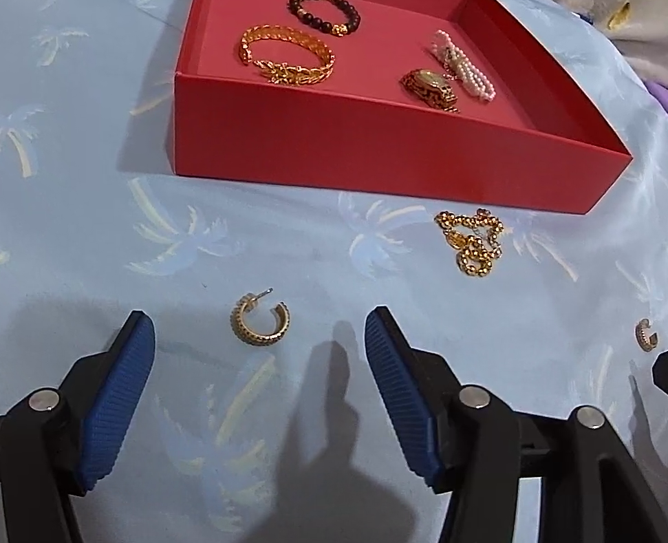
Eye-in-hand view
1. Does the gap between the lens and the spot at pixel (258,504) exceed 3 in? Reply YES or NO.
YES
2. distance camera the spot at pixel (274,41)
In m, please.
~0.240 m
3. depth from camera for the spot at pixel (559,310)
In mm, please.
~182 mm
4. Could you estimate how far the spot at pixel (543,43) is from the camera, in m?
~0.369 m
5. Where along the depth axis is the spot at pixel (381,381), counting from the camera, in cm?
~11.1 cm
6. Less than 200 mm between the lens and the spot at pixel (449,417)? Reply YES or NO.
YES
